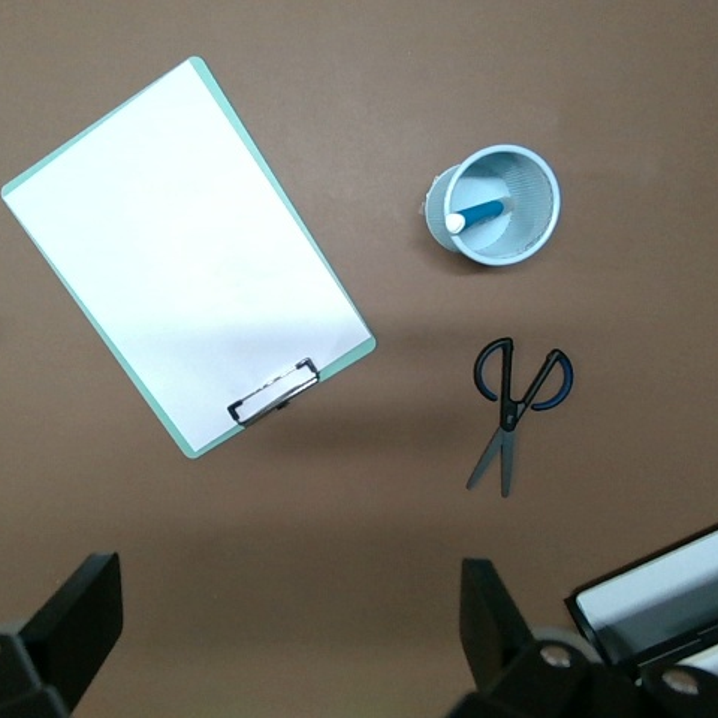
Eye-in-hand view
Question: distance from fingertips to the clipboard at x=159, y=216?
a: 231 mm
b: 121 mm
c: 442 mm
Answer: c

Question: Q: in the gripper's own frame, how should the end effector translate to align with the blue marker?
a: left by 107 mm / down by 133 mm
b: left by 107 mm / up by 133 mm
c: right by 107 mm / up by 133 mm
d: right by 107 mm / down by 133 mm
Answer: c

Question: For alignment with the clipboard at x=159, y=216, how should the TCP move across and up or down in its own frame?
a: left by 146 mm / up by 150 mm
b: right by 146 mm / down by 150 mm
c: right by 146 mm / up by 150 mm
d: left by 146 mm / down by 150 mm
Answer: a

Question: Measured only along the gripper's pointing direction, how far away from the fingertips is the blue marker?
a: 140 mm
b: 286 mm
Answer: b

